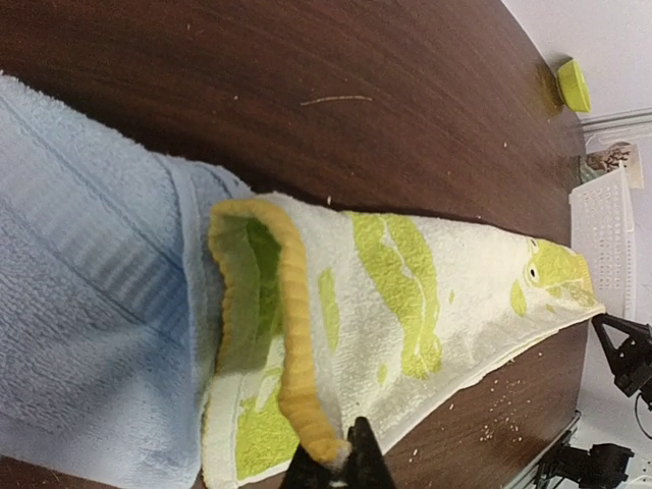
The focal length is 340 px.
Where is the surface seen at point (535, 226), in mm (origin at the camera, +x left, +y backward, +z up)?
(-245, -370, 34)

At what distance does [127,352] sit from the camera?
92 mm

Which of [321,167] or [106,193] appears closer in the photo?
[106,193]

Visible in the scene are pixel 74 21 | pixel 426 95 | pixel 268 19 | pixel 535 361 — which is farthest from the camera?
pixel 535 361

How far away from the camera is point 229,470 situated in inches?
5.18

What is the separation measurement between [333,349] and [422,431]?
126 mm

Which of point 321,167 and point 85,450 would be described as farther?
point 321,167

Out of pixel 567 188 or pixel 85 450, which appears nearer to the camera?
pixel 85 450

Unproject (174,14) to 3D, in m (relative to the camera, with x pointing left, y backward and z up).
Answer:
(0.077, -0.125, 0.115)

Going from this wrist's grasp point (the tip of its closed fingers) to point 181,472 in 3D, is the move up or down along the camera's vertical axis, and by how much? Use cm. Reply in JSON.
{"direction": "down", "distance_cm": 3.0}

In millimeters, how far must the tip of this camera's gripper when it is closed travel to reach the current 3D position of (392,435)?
108

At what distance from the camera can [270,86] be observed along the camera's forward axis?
158mm

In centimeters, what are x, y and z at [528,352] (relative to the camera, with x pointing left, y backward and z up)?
(-23.2, -35.6, -11.8)

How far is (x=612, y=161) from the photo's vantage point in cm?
51.3

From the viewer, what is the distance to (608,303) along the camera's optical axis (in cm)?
38.5

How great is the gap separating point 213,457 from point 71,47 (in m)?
0.188

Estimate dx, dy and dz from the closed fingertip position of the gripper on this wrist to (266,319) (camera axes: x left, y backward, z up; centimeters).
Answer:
(2.7, -3.1, 2.9)

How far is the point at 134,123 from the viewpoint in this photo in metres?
0.119

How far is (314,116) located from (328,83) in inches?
1.03

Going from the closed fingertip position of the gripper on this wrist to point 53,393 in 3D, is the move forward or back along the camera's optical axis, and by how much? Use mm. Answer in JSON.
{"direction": "back", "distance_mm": 24}

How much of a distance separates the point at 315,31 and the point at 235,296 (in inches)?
6.37

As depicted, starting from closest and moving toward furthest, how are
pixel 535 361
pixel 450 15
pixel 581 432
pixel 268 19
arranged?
pixel 268 19, pixel 450 15, pixel 535 361, pixel 581 432

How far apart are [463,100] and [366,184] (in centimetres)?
15.8

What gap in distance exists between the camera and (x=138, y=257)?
0.294ft

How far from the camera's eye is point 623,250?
0.374m

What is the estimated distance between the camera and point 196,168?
0.110 metres

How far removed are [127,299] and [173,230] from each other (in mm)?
25
